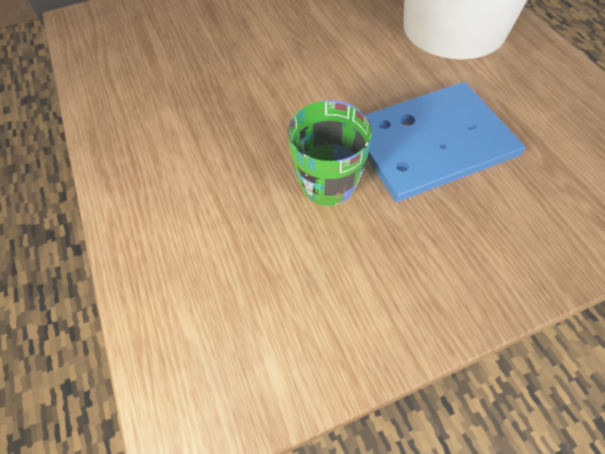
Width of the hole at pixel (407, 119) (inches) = 0.8
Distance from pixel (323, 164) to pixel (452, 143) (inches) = 7.5
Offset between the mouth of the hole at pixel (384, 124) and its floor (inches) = 0.3
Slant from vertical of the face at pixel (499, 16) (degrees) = 5
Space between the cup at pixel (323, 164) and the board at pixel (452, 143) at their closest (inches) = 0.9
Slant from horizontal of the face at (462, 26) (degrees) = 84
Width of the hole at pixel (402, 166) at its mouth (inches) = 0.6
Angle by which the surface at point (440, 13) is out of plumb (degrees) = 5
